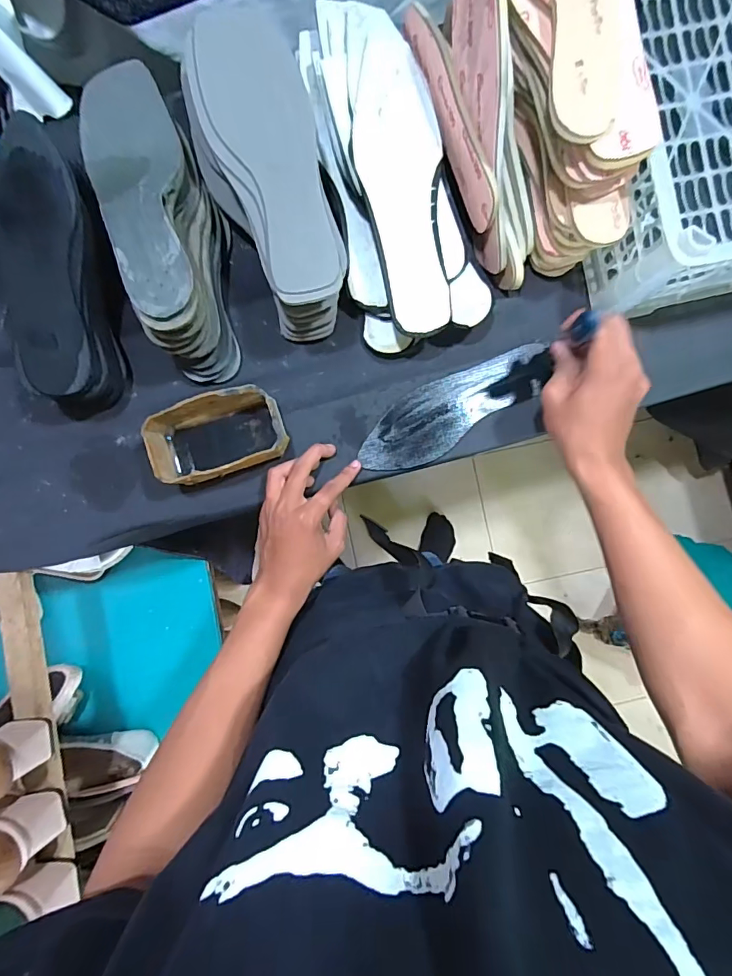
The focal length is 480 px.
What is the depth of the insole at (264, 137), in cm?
42.0
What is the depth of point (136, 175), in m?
0.400
